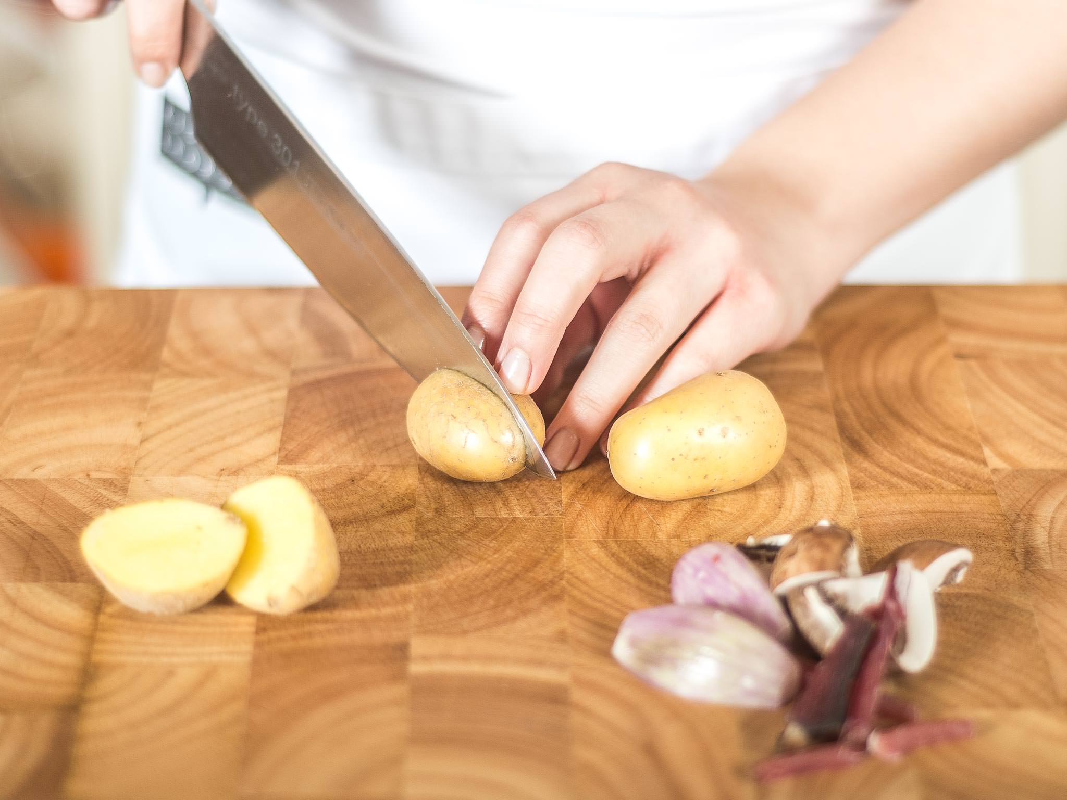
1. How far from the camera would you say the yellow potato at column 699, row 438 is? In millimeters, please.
about 548 mm
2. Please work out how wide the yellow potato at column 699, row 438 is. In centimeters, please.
about 3.8 cm
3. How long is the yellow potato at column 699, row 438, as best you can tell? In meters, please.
about 0.060 m
